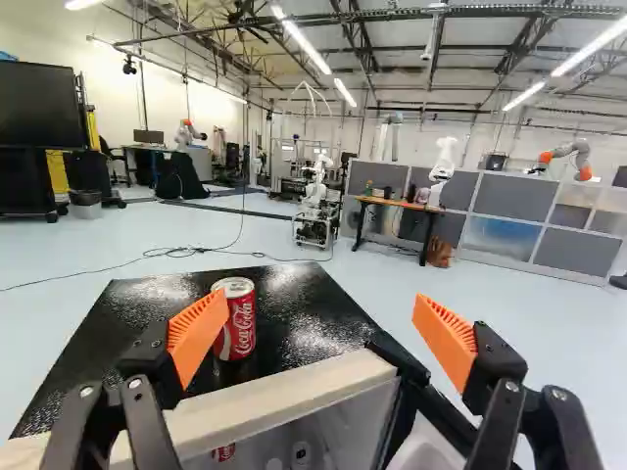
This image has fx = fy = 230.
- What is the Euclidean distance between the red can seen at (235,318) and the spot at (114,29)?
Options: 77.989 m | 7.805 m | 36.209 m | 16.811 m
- 7.805 m
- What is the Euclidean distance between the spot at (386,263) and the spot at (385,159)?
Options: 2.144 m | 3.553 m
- 2.144 m
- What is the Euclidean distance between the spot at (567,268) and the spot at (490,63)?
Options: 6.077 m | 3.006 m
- 6.077 m
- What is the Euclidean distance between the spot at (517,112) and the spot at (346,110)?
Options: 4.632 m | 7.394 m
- 4.632 m
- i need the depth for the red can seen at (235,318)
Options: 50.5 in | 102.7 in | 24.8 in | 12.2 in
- 12.2 in
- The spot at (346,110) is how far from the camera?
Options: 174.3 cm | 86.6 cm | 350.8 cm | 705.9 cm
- 705.9 cm
